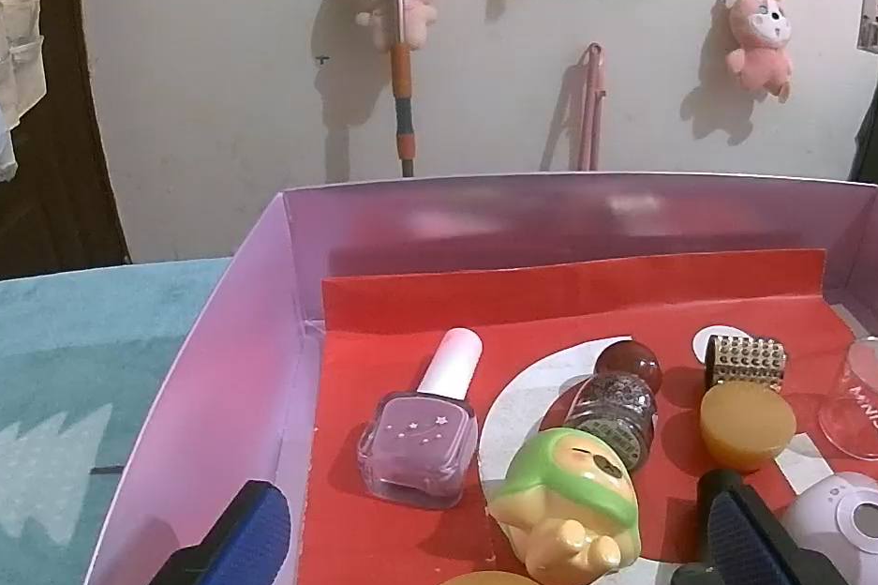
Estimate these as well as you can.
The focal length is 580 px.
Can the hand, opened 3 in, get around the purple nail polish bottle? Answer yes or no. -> yes
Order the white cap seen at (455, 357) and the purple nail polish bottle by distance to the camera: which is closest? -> purple nail polish bottle
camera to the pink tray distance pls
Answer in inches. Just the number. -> 6.5
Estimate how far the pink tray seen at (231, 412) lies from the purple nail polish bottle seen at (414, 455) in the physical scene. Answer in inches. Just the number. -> 2.3
